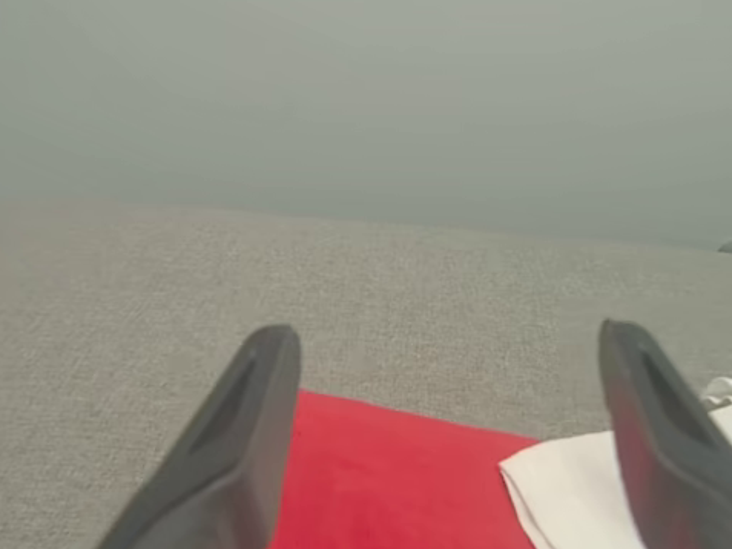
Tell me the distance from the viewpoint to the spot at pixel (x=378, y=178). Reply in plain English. Relative to the camera, the spot at pixel (x=378, y=178) sits at a depth of 71.8 centimetres.
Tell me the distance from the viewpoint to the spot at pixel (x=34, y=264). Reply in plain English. Relative to the camera, the spot at pixel (x=34, y=264) sits at a depth of 38.4 centimetres.
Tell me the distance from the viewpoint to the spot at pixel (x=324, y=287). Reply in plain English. Relative to the camera, the spot at pixel (x=324, y=287) sits at a depth of 36.6 centimetres.
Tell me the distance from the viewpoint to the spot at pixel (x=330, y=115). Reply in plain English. Relative to the camera, the spot at pixel (x=330, y=115) sits at a depth of 69.1 centimetres.
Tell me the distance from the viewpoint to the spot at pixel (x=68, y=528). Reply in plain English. Relative to the camera, the spot at pixel (x=68, y=528) sits at a depth of 23.7 centimetres.
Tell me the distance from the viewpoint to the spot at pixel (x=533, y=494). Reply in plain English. Relative to the camera, the spot at pixel (x=533, y=494) sits at a depth of 21.6 centimetres.
